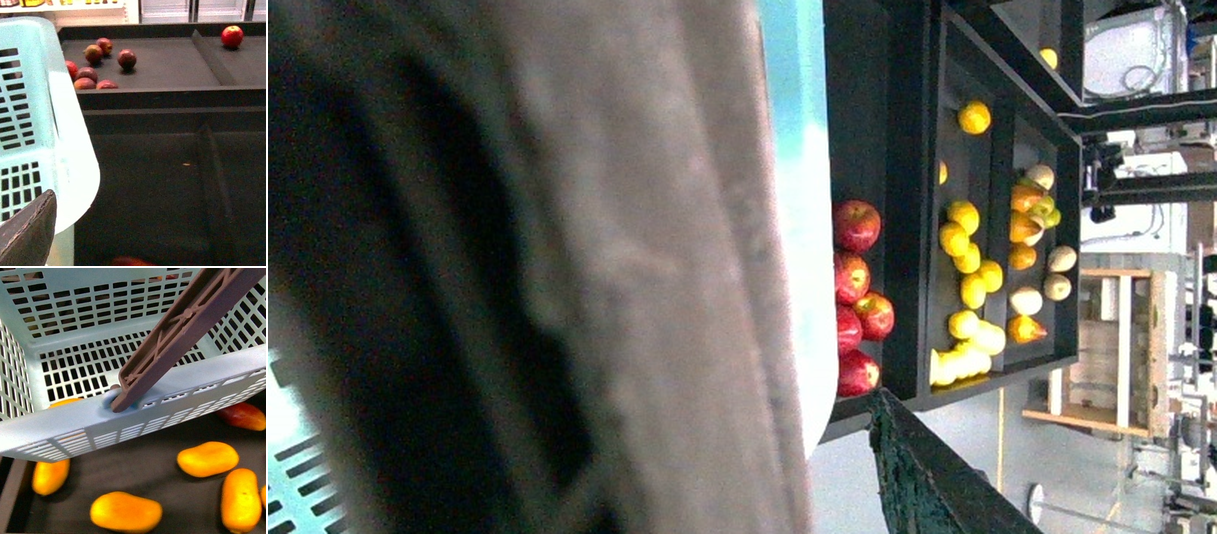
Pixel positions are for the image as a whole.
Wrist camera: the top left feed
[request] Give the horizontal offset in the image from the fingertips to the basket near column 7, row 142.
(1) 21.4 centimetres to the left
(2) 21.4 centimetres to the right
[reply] 1
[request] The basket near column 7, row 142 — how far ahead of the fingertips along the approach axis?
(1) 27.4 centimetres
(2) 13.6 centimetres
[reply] 1
